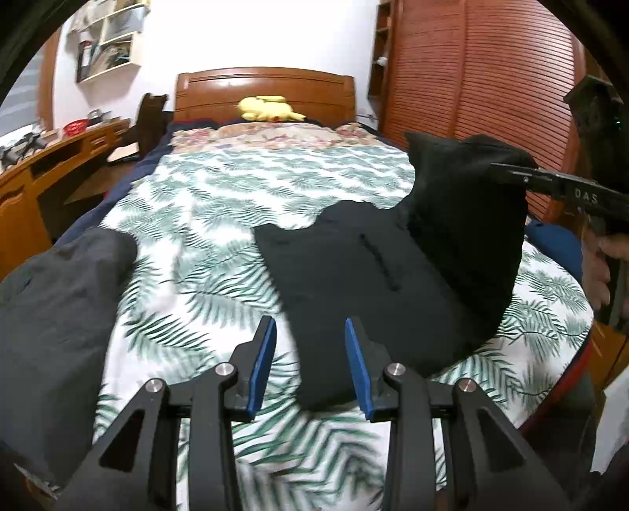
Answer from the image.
How far does the camera sit from the yellow plush toy at <267, 108>?
(A) 2.343 metres
(B) 6.525 metres
(C) 1.404 metres
(D) 3.910 metres
-> (C) 1.404 metres
For this image, determine the depth of the wooden headboard at <263, 87>.
(A) 0.714 metres
(B) 1.460 metres
-> (B) 1.460 metres
Estimate depth: the large black garment at <354, 275>.
(A) 0.314 metres
(B) 0.074 metres
(C) 0.120 metres
(D) 0.194 metres
-> (A) 0.314 metres
Give me the depth of the palm-leaf bedspread at <220, 204>.
(A) 0.843 metres
(B) 0.487 metres
(C) 1.459 metres
-> (B) 0.487 metres
Looking at this photo, is pixel <304, 194> farther from the camera than pixel <341, 131>?
(A) No
(B) Yes
-> (A) No
Depth of pixel <306, 370> from the viewer?
(A) 0.096 metres
(B) 0.181 metres
-> (B) 0.181 metres
the depth at pixel <176, 380>?
(A) 0.435 metres
(B) 0.277 metres
(C) 0.112 metres
(D) 0.176 metres
-> (D) 0.176 metres
